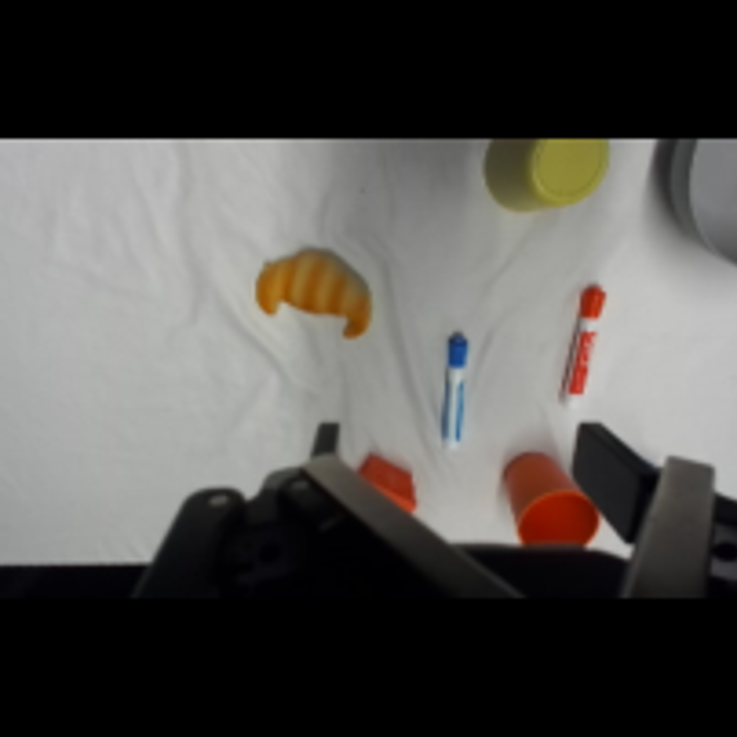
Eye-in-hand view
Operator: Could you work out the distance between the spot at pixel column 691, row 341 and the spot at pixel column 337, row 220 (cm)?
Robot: 37.5 centimeters
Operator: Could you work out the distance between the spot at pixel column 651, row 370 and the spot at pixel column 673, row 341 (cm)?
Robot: 3.5 centimeters
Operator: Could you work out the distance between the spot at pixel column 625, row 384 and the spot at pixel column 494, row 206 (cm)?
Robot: 23.8 centimeters
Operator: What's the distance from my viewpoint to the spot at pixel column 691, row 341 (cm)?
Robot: 44.9 centimeters
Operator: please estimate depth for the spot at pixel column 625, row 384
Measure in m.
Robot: 0.466 meters
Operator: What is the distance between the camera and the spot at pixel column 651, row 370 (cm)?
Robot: 46.0 centimeters
